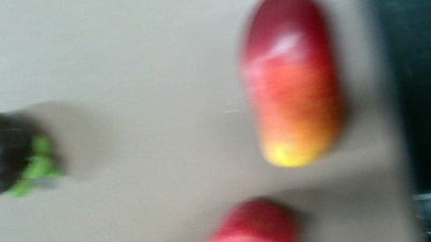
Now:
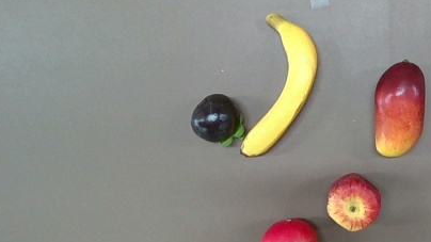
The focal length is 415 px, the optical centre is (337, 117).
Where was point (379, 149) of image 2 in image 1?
[274, 159]
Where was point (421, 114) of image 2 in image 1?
[332, 80]
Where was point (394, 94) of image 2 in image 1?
[270, 56]
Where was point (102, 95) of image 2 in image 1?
out of view
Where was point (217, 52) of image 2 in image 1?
out of view
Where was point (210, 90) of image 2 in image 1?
out of view
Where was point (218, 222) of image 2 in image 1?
out of view
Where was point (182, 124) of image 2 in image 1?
out of view
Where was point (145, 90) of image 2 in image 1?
out of view
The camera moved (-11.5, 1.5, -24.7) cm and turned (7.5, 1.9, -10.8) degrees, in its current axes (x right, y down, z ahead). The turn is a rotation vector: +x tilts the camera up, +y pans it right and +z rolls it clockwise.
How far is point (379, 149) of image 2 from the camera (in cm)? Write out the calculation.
Match in image 1: (274, 159)
Lens distortion: small
Corrected for the turn = (274, 159) rotated by (-7.5, -1.9, 10.8) degrees = (246, 201)
Shift in x = 246 - 379 = -133 px
Pixels from centre = 246 - 337 = -91 px
Depth = (focal length × move right - pixels from centre × move ahead) / shift = (415 × (-11.5) - (-91) × (-24.7)) / (-133) = (-4772.5 - 2247.7) / (-133) = -7020.2 / (-133) = 52.8 cm
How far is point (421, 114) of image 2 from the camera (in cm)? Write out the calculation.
Match in image 1: (332, 80)
Lens distortion: small
Corrected for the turn = (332, 80) rotated by (-7.5, -1.9, 10.8) degrees = (320, 133)
Shift in x = 320 - 421 = -101 px
Pixels from centre = 320 - 337 = -17 px
Depth = (focal length × move right - pixels from centre × move ahead) / shift = (415 × (-11.5) - (-17) × (-24.7)) / (-101) = (-4772.5 - 419.9) / (-101) = -5192.4 / (-101) = 51.4 cm
